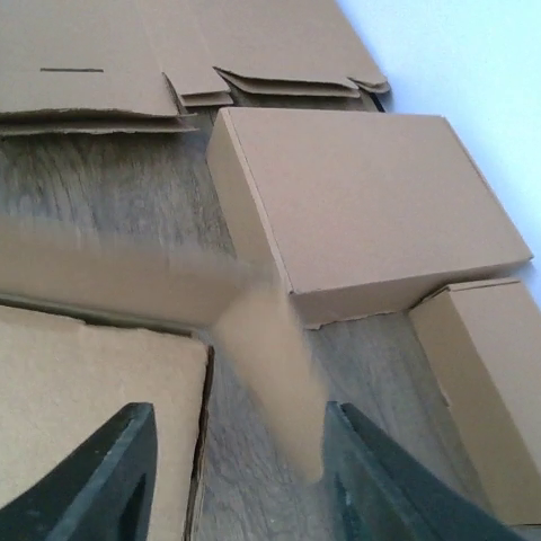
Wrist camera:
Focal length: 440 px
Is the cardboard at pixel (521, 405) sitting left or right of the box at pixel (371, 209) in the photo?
right
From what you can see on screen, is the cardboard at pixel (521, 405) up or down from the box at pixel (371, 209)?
down
